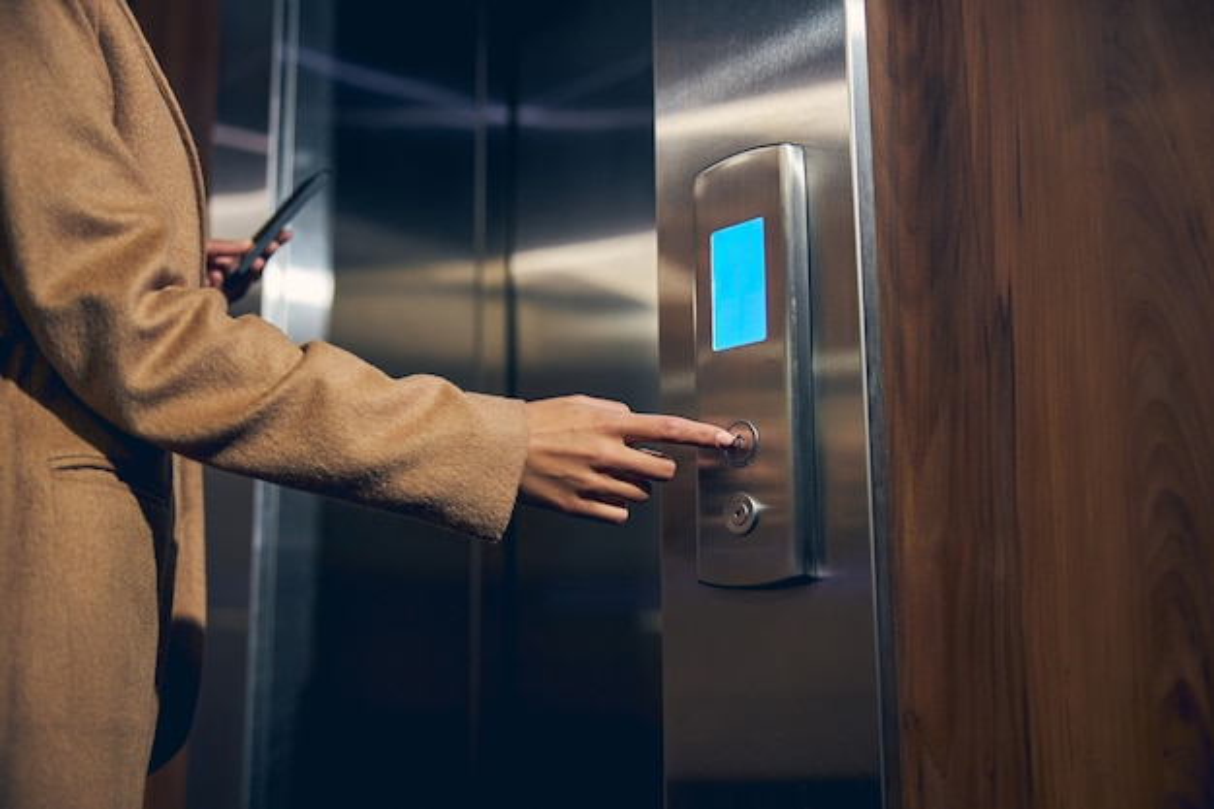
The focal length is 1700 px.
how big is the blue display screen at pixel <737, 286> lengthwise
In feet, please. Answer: 0.3 ft.
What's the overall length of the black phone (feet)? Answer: 0.5 ft.
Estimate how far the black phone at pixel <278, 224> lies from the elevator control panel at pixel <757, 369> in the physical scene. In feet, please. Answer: 1.9 ft.
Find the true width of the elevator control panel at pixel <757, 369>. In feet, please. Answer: 0.3 ft.
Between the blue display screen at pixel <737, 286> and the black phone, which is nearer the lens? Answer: The blue display screen.
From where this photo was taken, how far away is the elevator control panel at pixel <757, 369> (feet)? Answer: 4.0 ft.
